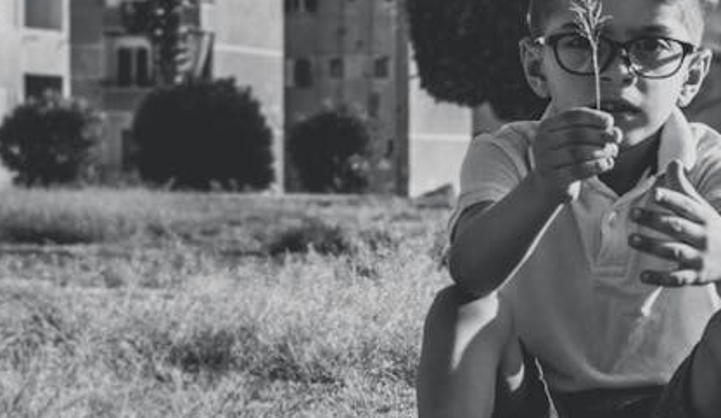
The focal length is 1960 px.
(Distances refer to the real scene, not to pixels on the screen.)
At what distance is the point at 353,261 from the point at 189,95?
27.1 meters

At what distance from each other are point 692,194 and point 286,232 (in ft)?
36.6

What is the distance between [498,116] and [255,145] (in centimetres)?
630

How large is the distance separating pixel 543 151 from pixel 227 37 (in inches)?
2048

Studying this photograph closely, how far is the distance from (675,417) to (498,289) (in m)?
0.37

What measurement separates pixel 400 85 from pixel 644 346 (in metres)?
24.6

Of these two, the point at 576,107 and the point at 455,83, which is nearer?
the point at 576,107

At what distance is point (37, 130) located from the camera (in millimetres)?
37720

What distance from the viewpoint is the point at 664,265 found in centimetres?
333

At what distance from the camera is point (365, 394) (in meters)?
5.64

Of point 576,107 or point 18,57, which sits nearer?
point 576,107

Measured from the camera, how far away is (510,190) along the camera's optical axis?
3.19m

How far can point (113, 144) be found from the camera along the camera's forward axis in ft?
177

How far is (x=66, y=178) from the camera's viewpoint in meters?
37.6

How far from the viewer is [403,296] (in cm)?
723

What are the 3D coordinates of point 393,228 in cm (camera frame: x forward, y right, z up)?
(1458, 24, -15)

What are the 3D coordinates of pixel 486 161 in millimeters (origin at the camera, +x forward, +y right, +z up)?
(3346, 215, 81)

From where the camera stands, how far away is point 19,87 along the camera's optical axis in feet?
155

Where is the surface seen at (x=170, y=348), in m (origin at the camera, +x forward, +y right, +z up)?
(6.46, -0.63, -0.46)

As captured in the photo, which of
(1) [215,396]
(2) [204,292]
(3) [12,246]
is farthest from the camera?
(3) [12,246]

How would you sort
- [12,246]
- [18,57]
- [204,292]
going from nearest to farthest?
[204,292], [12,246], [18,57]

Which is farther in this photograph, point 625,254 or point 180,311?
point 180,311

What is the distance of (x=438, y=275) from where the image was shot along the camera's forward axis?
8592mm
